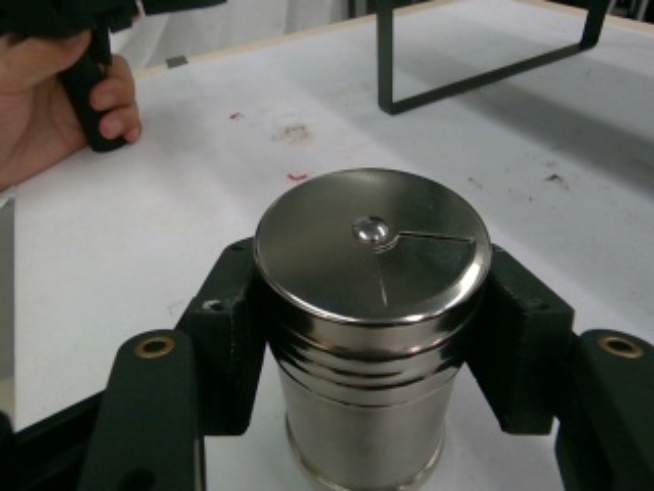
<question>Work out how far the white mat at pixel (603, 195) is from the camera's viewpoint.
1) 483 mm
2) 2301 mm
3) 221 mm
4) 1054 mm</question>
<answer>3) 221 mm</answer>
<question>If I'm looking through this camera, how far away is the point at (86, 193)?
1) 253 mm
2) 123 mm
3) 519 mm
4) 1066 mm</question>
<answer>1) 253 mm</answer>
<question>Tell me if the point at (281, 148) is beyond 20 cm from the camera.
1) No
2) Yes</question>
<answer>2) Yes</answer>
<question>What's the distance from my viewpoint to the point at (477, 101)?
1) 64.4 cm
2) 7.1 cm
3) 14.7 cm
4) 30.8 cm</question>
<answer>4) 30.8 cm</answer>
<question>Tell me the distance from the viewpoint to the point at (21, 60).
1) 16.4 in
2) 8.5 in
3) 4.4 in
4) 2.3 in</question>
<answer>2) 8.5 in</answer>
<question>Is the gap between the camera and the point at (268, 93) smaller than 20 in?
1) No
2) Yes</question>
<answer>2) Yes</answer>
